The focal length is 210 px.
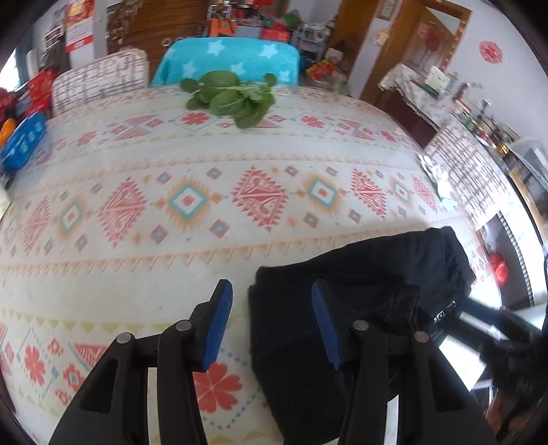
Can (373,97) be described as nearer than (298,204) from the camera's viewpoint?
No

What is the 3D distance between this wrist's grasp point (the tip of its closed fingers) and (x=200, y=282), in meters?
0.103

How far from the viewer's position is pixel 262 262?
0.744 ft

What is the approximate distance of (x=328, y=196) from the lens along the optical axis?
0.302m

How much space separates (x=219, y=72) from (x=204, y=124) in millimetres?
111

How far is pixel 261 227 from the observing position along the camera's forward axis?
0.822 ft

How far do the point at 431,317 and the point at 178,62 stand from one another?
2.840ft

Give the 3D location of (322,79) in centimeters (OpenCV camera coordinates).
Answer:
(76.3, -230.7, 257.4)

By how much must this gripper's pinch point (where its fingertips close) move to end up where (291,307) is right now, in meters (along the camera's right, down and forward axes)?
(0.018, 0.037, 0.053)

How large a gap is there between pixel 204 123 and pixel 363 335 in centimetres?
40.2

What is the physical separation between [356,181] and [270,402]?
0.340 m

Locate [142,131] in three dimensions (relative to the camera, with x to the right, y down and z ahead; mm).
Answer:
(-244, -183, 310)

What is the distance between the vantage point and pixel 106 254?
18.9 centimetres

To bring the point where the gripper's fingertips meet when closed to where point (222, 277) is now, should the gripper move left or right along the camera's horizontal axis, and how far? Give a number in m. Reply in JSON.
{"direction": "left", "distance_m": 0.051}

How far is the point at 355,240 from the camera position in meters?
0.268

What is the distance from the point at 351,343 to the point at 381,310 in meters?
0.151

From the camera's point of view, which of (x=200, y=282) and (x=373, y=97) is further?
(x=373, y=97)

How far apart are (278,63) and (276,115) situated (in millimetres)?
319

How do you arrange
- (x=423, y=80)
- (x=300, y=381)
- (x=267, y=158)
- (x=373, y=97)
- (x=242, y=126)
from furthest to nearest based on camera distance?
(x=373, y=97)
(x=423, y=80)
(x=242, y=126)
(x=267, y=158)
(x=300, y=381)

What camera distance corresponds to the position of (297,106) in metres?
0.456

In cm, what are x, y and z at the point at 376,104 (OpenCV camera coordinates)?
(139.8, -168.2, 222.4)

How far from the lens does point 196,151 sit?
11.90 inches

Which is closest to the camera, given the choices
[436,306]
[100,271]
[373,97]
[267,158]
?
[100,271]

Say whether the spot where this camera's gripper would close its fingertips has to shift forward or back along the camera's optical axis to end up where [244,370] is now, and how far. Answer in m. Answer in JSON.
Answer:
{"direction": "forward", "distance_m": 0.033}

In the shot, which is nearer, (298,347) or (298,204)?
(298,347)

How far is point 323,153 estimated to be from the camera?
1.176 ft

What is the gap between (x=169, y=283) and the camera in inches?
7.56
